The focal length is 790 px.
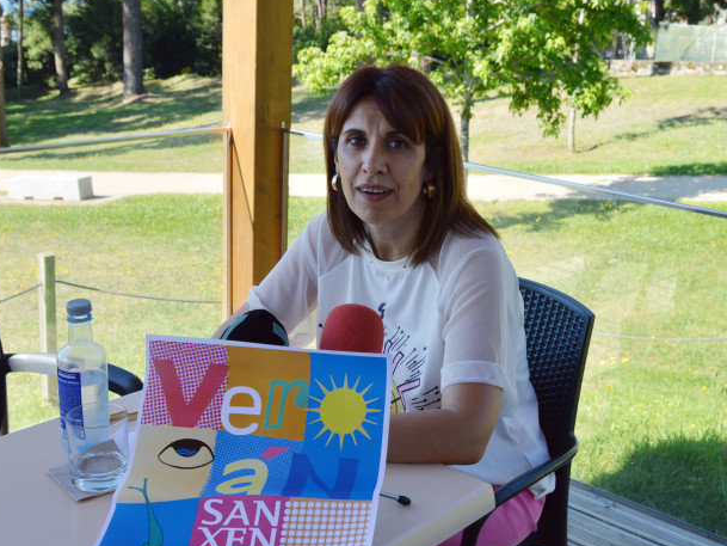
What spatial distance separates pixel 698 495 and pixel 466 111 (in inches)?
299

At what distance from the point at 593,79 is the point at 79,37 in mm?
17316

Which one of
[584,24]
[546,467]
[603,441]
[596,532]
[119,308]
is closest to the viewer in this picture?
[546,467]

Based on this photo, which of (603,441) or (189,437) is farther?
(603,441)

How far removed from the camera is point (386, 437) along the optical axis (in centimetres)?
95

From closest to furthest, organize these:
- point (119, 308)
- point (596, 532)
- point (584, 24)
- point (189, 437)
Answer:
point (189, 437) → point (596, 532) → point (119, 308) → point (584, 24)

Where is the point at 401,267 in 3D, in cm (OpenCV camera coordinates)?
(7, -1, 150)

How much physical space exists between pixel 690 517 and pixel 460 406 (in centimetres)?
155

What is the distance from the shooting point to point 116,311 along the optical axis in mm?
6101

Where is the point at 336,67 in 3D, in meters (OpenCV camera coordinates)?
(-0.31, -2.34, 8.94)

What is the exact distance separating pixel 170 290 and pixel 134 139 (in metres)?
3.02

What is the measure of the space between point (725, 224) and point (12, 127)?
20522mm

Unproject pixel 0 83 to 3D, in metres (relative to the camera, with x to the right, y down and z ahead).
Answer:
(-7.74, -4.06, 17.15)

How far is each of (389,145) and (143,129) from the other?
63.3ft

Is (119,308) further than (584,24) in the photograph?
No

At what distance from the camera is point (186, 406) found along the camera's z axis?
980 mm

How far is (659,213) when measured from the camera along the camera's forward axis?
248 centimetres

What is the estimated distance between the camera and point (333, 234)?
5.41ft

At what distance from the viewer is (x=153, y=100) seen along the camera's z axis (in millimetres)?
20800

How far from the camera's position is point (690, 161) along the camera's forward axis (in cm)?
1545

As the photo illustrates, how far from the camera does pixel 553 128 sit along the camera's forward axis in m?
10.3

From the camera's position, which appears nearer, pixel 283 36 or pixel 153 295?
pixel 283 36

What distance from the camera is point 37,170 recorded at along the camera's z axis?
4.92m
